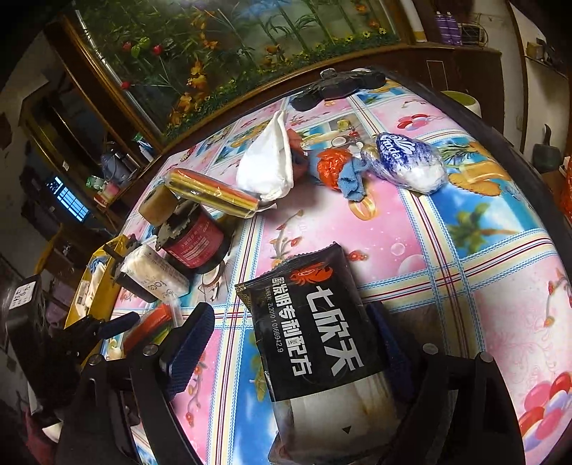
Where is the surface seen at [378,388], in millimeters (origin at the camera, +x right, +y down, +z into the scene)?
(36, 57, 70)

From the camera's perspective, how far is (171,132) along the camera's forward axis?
1255 mm

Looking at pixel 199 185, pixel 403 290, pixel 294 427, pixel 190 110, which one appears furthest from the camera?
pixel 190 110

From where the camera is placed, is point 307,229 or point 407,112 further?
point 407,112

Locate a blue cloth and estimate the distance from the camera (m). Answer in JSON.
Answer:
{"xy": [354, 179], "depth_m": 0.165}

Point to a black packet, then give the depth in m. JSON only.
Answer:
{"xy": [314, 333], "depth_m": 0.094}

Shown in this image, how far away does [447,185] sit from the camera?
0.456ft

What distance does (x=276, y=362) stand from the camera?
0.090 meters

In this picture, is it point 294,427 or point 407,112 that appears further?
point 407,112

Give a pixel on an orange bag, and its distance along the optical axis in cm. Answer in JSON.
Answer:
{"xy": [332, 165], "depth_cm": 17.3}

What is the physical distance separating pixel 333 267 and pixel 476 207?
0.384 ft

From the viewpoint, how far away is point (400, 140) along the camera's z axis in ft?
0.497

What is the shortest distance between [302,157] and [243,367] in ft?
0.591

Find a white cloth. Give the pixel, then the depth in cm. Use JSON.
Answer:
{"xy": [268, 165], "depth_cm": 16.9}

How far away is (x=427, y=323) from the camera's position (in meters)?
0.098

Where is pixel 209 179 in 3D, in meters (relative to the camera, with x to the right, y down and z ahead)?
(-0.066, -0.055, 0.170)

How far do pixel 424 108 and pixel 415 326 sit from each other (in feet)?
0.913

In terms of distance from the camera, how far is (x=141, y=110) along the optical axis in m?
1.090

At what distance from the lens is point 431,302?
104 millimetres

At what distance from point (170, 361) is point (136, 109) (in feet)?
5.775

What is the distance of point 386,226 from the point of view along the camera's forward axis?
0.150 meters
